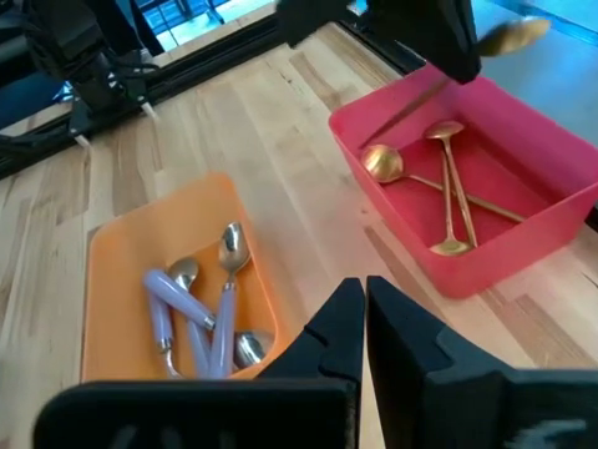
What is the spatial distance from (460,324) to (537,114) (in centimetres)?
15.5

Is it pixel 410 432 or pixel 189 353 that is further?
pixel 189 353

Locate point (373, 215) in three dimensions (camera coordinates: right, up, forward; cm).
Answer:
(6.5, 0.8, 35.2)

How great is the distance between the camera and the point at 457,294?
273 millimetres

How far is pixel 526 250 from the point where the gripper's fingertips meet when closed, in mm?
193

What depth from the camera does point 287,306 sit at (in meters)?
0.32

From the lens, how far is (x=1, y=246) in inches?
20.09

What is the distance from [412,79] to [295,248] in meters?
0.18

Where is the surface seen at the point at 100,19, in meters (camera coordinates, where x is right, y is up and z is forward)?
(-0.417, 0.431, 0.869)

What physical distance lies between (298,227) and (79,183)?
34.4cm

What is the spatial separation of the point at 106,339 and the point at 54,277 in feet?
0.61

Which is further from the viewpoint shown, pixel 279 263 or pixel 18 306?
pixel 18 306

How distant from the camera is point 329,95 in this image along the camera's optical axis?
0.49 m

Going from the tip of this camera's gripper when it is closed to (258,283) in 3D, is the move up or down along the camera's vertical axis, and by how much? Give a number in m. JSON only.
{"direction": "down", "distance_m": 0.031}

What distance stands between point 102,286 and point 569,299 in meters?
0.34

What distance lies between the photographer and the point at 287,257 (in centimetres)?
35.3

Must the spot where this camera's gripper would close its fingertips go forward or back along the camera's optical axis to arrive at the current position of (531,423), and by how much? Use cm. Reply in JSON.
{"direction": "back", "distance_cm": 7.4}

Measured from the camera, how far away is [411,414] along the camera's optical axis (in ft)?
0.21

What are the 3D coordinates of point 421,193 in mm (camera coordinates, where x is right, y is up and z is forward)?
(107, 26, 345)

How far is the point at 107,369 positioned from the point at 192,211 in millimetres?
142

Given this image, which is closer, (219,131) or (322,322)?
(322,322)

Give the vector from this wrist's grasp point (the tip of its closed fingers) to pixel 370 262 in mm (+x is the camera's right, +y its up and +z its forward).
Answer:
(40, -12, 212)

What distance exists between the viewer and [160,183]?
48.8 cm

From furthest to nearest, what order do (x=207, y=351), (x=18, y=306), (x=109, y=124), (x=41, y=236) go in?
(x=109, y=124) → (x=41, y=236) → (x=18, y=306) → (x=207, y=351)

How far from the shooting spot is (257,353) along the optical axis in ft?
0.95

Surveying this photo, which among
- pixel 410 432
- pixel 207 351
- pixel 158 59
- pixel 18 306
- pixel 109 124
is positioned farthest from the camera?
pixel 158 59

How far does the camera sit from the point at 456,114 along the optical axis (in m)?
0.37
